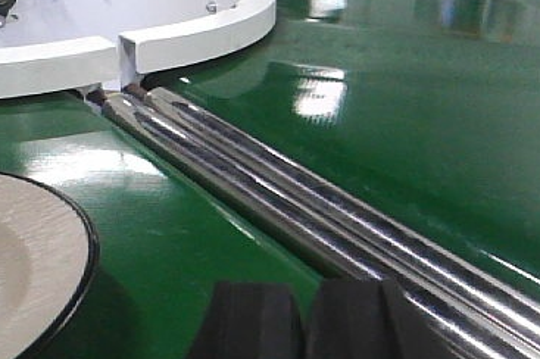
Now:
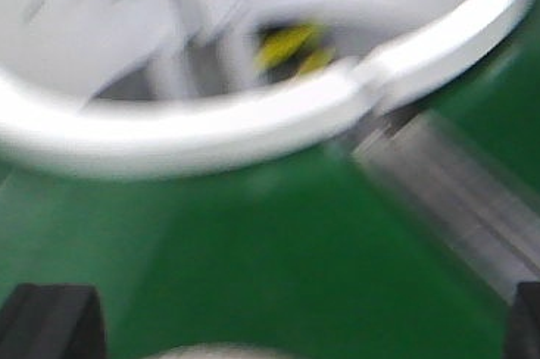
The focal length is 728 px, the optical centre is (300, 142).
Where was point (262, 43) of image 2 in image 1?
hidden
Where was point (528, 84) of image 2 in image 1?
[261, 68]
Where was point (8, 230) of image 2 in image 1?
out of view
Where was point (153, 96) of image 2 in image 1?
out of view
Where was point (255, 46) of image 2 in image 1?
hidden
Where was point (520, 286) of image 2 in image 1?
on the gripper
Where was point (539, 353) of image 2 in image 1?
on the gripper
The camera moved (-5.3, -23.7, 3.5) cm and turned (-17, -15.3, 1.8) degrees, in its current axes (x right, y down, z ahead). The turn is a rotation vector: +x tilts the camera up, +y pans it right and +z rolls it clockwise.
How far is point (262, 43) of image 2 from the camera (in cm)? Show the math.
In image 1: hidden, so can't triangulate
Estimated depth ≈ 104.0 cm
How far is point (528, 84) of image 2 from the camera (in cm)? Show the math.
In image 1: (261, 68)
Lens distortion: small
With the camera's turn undone = (261, 68) rotated by (17, 15.3, -1.8) degrees = (458, -172)
Disparity in y = -172 − 84 = -256 px
Pixels from centre = -172 − 142 = -314 px
Depth = (focal length × move down − pixels from centre × move ahead) ÷ disparity = (728 × (-23.7) − (-314) × 3.5) ÷ (-256) = (-17253.6 − (-1099)) ÷ (-256) = -16154.6 ÷ (-256) = 63.1 cm
